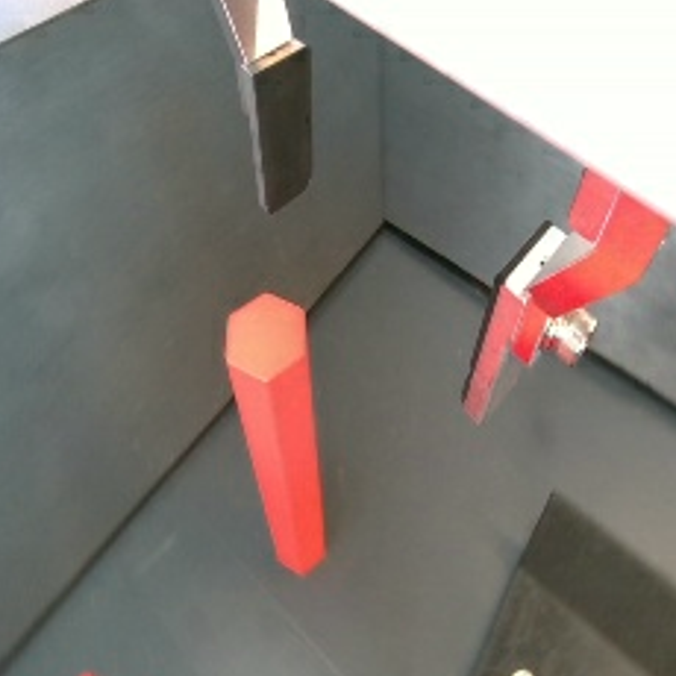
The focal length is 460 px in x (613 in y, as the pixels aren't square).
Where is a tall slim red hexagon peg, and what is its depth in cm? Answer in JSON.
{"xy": [268, 360], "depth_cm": 16.7}
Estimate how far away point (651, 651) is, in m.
0.243
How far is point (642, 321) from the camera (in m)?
0.329
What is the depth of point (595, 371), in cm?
34.8
